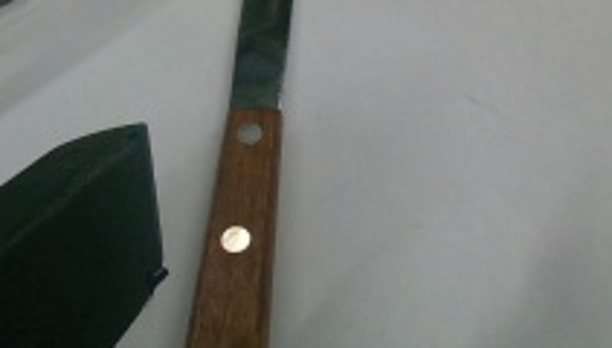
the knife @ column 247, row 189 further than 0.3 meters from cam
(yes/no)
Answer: no
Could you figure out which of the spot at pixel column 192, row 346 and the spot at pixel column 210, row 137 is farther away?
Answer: the spot at pixel column 210, row 137
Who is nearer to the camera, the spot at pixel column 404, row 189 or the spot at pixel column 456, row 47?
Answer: the spot at pixel column 404, row 189
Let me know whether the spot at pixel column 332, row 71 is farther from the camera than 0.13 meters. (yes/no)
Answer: yes
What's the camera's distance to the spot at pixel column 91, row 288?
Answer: 0.076 meters
